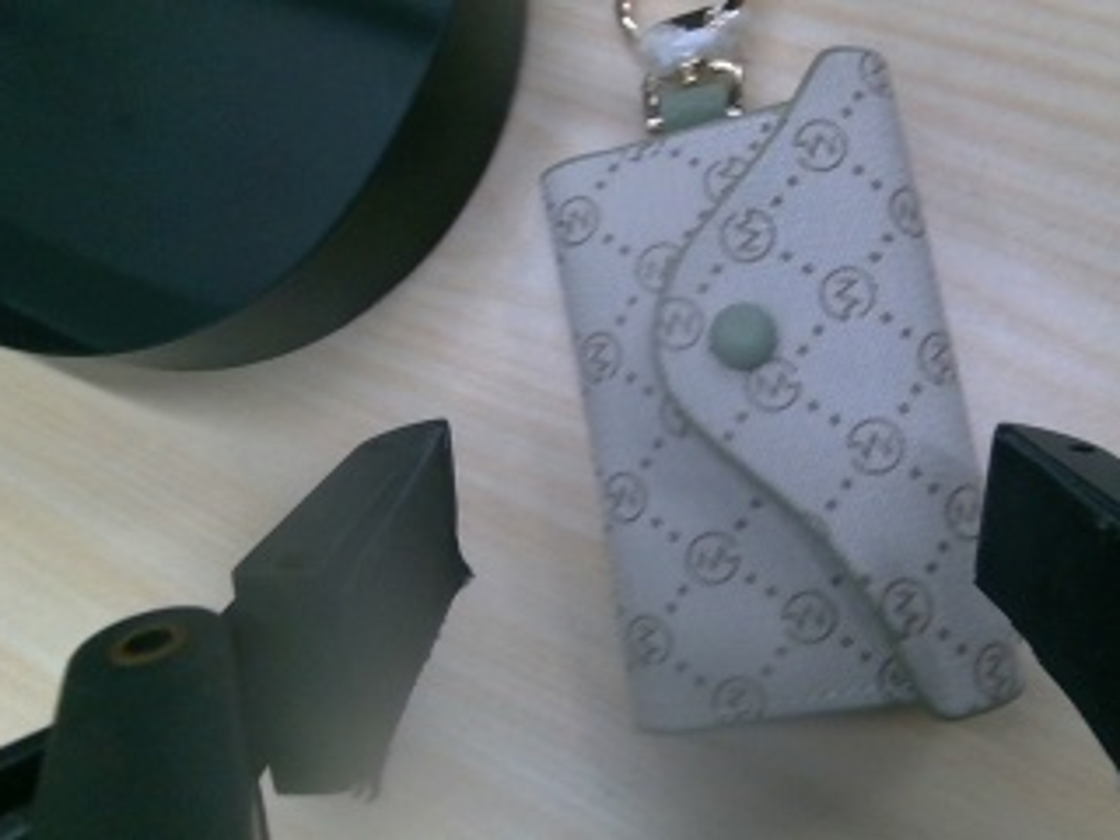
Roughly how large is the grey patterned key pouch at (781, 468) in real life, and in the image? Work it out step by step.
True span ≈ 10.0 cm
Edges: (709, 122), (832, 708)
Apparent span = √((832 - 709)² + (708 - 122)²) = 599 px
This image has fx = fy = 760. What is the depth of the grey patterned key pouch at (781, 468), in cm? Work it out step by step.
Depth = focal length · true span / apparent span = 760 · 10.0 / 599 = 12.7 cm
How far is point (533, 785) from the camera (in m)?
0.150
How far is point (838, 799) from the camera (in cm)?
14.1
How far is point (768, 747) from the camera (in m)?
0.143
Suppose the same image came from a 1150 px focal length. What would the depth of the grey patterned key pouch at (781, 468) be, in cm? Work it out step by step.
Depth = focal length · true span / apparent span = 1150 · 10.0 / 599 = 19.2 cm
